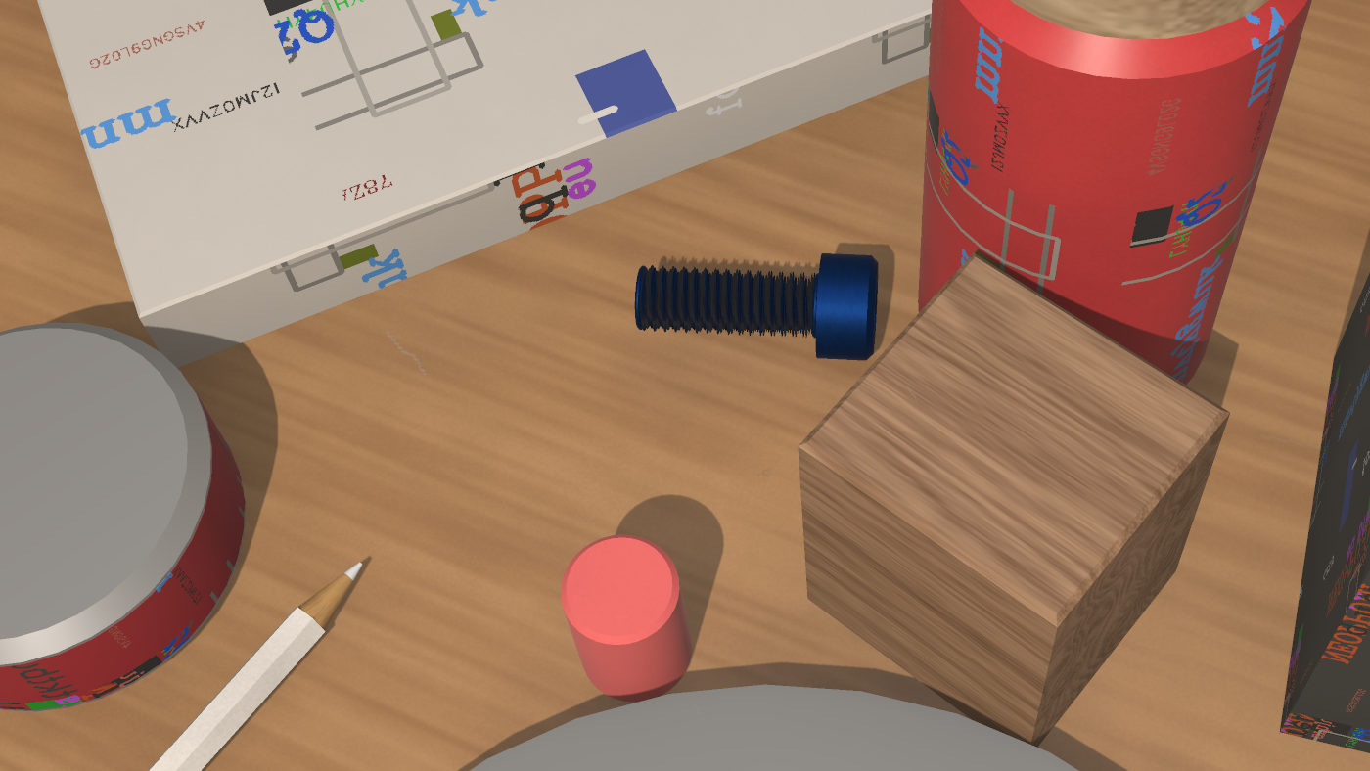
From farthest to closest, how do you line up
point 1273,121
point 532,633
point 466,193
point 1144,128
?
point 466,193
point 532,633
point 1273,121
point 1144,128

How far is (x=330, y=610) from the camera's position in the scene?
1.392 feet

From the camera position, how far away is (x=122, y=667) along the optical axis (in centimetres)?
41.4

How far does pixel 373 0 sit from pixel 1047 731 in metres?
0.249

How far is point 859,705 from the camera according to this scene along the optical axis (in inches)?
15.52

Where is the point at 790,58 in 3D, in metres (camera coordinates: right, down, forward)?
(0.026, -0.081, 0.467)

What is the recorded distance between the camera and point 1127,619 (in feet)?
1.314

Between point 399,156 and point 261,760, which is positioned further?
point 399,156

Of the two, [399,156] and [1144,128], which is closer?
[1144,128]

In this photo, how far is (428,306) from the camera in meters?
0.470

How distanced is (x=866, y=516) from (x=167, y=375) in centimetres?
16.7

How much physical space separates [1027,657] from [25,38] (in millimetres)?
334

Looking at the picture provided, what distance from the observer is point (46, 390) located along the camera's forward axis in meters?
0.425

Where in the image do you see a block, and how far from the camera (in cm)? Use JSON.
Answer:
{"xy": [1002, 498], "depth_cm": 34.9}

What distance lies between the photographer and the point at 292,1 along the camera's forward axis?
0.490m

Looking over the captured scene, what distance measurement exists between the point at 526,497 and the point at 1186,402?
158mm

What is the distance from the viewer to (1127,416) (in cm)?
35.5

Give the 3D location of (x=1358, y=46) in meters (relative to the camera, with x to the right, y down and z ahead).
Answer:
(0.173, -0.087, 0.487)
